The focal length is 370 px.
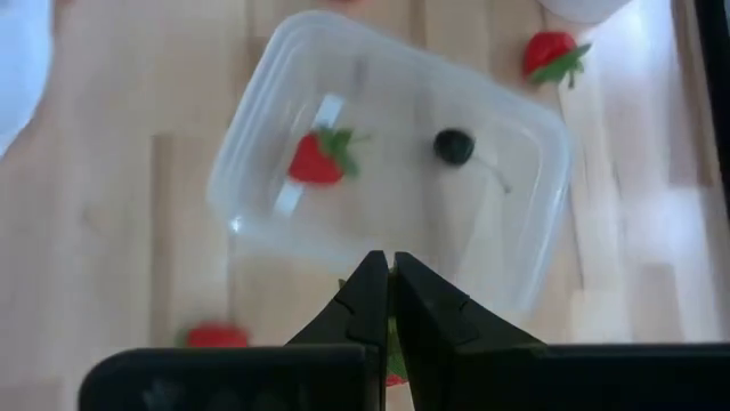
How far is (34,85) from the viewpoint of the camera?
210mm

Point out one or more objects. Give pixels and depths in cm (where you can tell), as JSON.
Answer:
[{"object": "clear tupperware", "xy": [388, 171]}, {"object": "dark berry", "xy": [453, 145], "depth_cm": 22.9}]

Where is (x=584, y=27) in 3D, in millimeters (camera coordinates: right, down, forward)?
(169, -135, 281)

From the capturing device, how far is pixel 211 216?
0.220m

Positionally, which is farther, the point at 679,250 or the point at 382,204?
the point at 679,250

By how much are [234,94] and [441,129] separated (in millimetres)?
133

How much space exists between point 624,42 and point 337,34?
0.237 m

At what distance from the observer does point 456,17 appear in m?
0.263

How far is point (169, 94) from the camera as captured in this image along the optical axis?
0.738 feet

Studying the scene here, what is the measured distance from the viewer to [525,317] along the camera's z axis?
0.246 m

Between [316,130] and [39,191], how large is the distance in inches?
6.30

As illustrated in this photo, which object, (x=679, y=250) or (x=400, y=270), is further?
(x=679, y=250)

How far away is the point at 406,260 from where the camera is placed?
0.320ft

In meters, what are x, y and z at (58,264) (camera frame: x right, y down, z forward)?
(-0.169, 0.033, 0.204)

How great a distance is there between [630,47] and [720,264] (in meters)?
0.177

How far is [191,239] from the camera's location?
0.217 metres

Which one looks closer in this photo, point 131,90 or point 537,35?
point 131,90

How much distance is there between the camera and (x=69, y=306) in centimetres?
20.2
